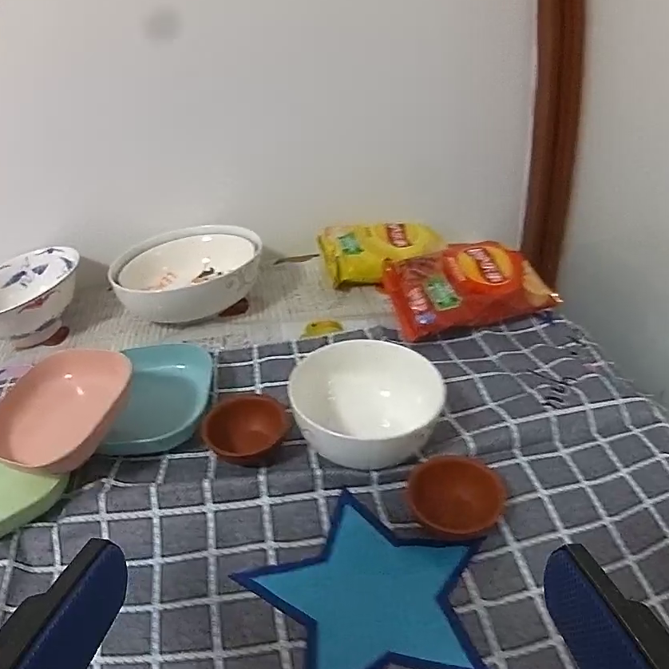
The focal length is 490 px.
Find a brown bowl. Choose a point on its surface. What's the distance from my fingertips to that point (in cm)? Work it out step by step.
Where the fingertips would meet: pixel (340, 540), depth ≈ 12.9 cm
Brown bowl: pixel (457, 496), depth ≈ 35.6 cm
Forward = object depth - fingertip depth = 35.6 - 12.9 = 22.7 cm
Right of the fingertips ≈ 8.9 cm
Down from the fingertips ≈ 3.2 cm
Distance = √(forward² + right² + down²) = √(22.7² + 8.9² + 3.2²) = 24.6 cm
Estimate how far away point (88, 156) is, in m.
0.547
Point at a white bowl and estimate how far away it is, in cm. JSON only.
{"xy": [368, 402], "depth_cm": 42.2}
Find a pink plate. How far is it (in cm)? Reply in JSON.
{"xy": [49, 424], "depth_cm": 39.9}
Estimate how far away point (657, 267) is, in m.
0.510
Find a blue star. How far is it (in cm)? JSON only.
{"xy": [373, 600], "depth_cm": 30.5}
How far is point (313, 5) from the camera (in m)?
0.482
